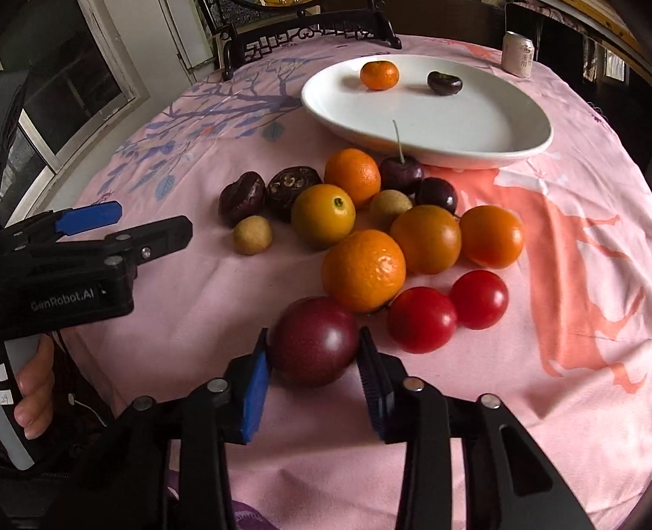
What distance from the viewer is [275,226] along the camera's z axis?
6.83 inches

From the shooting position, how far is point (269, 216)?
17.8cm

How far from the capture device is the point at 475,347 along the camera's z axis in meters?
0.112

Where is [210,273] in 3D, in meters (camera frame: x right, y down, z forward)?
(-0.076, 0.005, 0.161)

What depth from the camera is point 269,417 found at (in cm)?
10.5

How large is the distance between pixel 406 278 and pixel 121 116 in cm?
145.2

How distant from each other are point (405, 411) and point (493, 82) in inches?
14.02

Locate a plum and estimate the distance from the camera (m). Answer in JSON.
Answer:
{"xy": [314, 341], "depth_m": 0.097}

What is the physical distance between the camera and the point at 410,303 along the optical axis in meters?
0.108

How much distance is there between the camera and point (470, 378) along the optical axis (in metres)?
0.104

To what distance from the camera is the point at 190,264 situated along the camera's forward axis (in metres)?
0.169

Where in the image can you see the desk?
[578, 332]

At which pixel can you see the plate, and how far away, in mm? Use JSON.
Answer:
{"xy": [513, 131], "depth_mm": 185}

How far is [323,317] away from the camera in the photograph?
0.102 metres

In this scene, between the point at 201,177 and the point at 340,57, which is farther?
the point at 340,57

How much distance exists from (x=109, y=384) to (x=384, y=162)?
0.758 ft

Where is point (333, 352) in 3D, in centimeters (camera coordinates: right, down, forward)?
(0.3, 3.3, 9.7)

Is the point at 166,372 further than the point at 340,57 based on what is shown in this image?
No

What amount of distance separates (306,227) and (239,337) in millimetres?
70

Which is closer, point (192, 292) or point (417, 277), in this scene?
point (417, 277)
